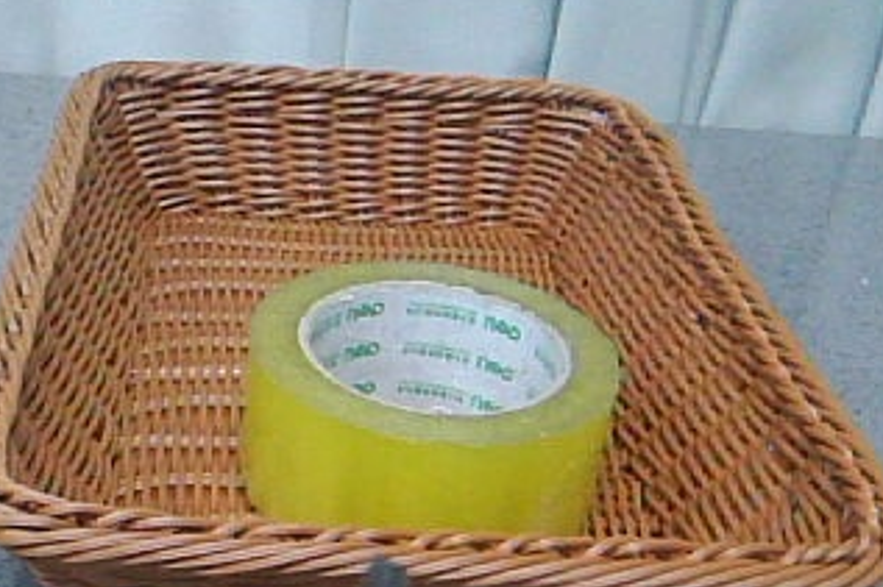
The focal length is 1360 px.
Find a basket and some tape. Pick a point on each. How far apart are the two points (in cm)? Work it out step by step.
Basket: pixel (201, 182), depth: about 59.6 cm
Tape: pixel (374, 354), depth: about 44.3 cm
Offset in the image plane: about 11.1 cm
Depth offset = 59.6 - 44.3 = 15.3 cm
Distance = sqrt(offset in the image plane^2 + depth offset^2) = sqrt(11.1^2 + 15.3^2) = 18.9 cm
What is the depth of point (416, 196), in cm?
60.7
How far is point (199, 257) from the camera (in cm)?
56.4
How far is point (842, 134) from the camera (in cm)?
80.6
